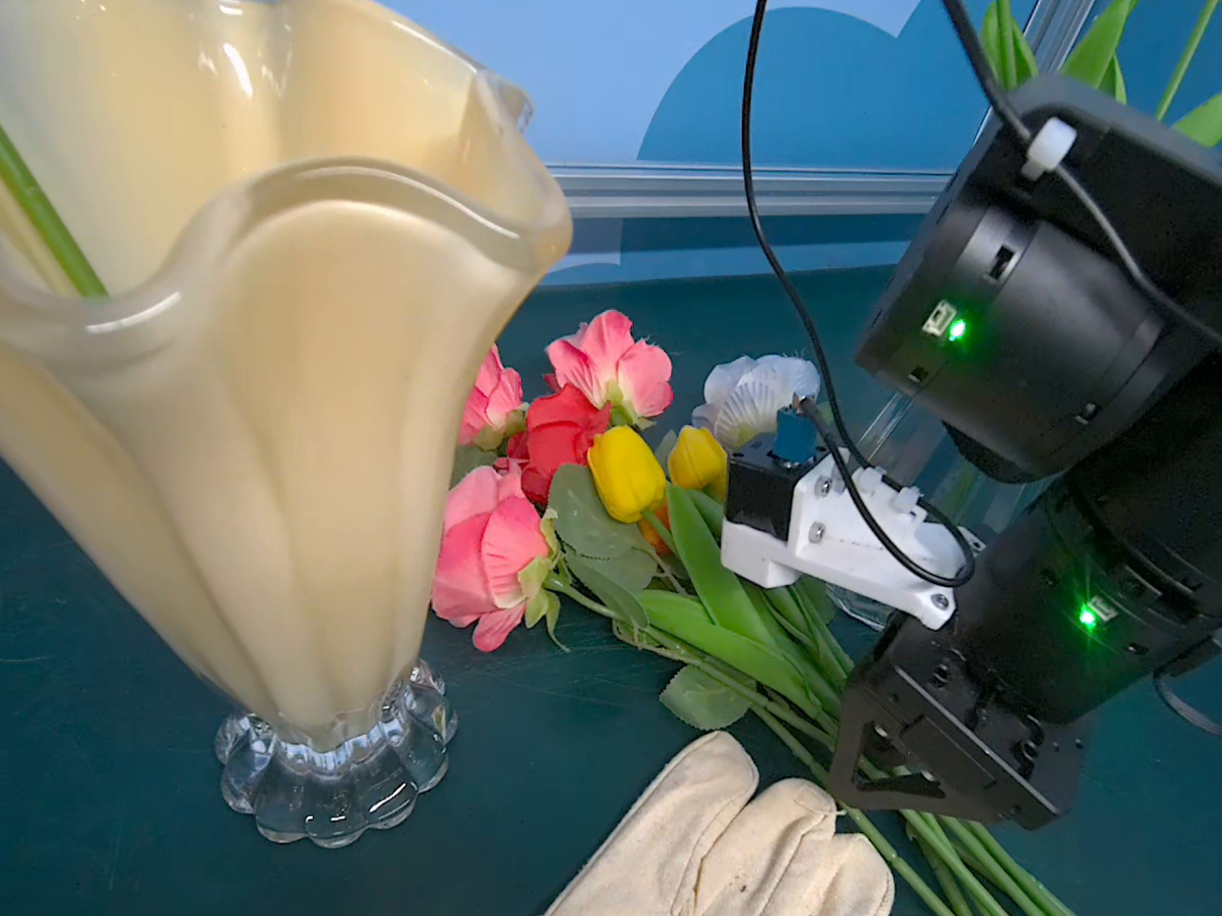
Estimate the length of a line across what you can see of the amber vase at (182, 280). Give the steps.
Real size ≈ 12.3 cm
Edges: (1, 456), (433, 38)
Size in the image = √((433 - 1)² + (456 - 38)²) = 601 px
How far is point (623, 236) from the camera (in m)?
0.571
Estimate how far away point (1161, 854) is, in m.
0.324
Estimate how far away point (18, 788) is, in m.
0.245
